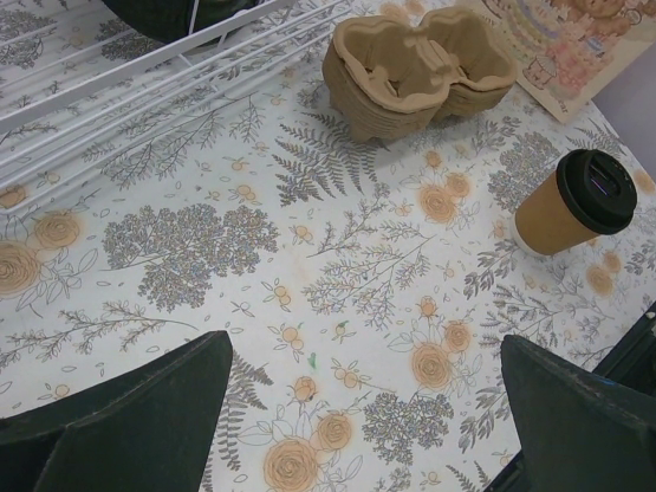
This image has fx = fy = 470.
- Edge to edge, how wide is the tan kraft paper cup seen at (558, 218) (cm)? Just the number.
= 7.2
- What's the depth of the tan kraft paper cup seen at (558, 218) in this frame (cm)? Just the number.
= 44.1
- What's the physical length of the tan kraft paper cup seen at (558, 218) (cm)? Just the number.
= 11.7
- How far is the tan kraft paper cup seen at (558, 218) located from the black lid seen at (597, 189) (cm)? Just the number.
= 4.2
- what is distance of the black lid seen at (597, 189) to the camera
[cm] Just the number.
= 41.7
